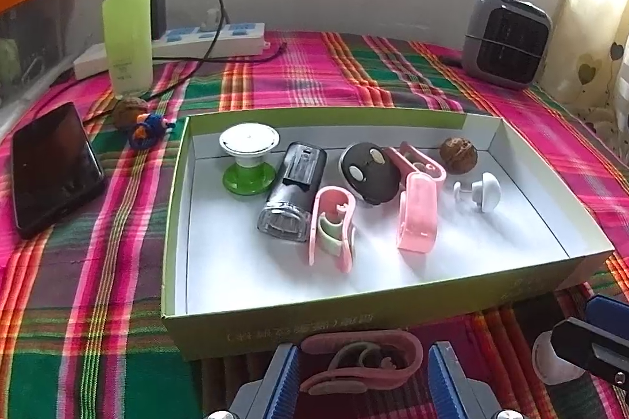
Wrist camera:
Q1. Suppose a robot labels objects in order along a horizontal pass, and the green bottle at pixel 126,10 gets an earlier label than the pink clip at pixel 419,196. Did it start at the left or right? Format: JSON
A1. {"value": "left"}

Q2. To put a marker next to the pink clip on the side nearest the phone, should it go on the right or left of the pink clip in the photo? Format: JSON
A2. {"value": "left"}

